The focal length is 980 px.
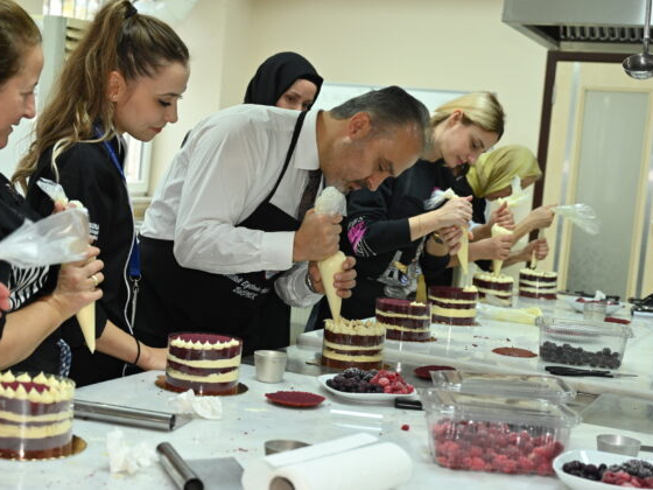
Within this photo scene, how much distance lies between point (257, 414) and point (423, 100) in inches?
213

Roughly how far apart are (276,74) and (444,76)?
3.52 m

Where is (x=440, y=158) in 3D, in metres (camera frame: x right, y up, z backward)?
(0.50, 0.38, -4.34)

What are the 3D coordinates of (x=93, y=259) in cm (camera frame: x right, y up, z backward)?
(-49, -3, -203)

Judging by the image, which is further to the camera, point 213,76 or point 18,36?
point 213,76

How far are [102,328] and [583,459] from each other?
44.2 inches

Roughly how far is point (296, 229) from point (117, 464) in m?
1.52

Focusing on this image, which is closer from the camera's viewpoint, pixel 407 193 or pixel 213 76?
pixel 407 193

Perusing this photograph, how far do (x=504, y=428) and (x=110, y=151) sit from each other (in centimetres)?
121

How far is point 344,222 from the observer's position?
12.1ft

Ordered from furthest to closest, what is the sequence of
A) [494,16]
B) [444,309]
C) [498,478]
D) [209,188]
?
[494,16], [444,309], [209,188], [498,478]

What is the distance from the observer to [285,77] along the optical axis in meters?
3.95

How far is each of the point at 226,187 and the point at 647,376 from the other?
1.39 meters

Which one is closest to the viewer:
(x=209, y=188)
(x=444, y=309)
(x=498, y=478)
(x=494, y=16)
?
(x=498, y=478)

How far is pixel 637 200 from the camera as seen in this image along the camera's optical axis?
22.9 ft

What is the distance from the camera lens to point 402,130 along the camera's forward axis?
2912mm

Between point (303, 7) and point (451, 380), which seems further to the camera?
point (303, 7)

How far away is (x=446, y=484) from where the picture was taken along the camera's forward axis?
1752 millimetres

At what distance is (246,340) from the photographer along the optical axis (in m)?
3.13

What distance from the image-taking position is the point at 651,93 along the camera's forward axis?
6.90 meters

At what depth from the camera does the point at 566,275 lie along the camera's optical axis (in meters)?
7.20

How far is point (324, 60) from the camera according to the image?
7634 millimetres

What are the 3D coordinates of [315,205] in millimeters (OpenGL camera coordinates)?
(-33, 116, -2905)
